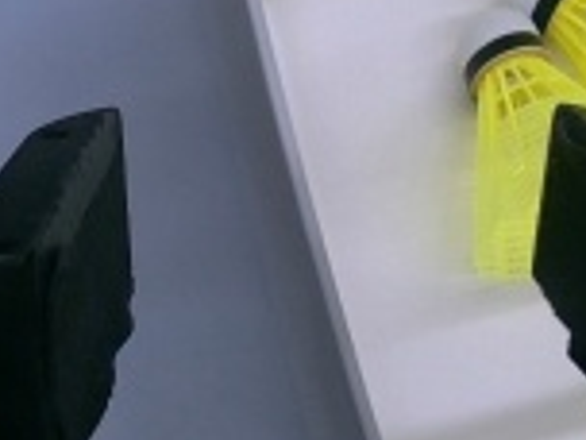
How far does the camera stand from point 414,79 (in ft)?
0.921

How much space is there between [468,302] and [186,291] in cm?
8.9

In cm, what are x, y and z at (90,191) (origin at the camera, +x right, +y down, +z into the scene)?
(-2.3, -0.3, 9.3)

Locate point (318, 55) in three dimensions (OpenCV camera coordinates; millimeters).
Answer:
(8, -55, 279)

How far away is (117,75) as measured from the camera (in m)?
0.276

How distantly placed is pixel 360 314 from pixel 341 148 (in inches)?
2.13

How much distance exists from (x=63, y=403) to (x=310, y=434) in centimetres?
18.7

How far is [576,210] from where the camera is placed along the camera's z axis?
10.3cm

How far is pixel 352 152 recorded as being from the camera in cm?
27.4

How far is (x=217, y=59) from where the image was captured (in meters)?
0.279

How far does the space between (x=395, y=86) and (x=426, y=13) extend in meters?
0.029

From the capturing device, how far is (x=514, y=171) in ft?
0.808

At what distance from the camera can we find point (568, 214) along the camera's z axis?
4.11 inches

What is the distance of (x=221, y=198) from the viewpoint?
0.888 feet

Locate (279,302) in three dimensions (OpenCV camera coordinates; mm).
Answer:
(-4, 26, 266)

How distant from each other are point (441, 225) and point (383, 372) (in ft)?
0.166

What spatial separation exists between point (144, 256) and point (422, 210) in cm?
9.0

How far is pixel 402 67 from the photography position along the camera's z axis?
0.281 metres
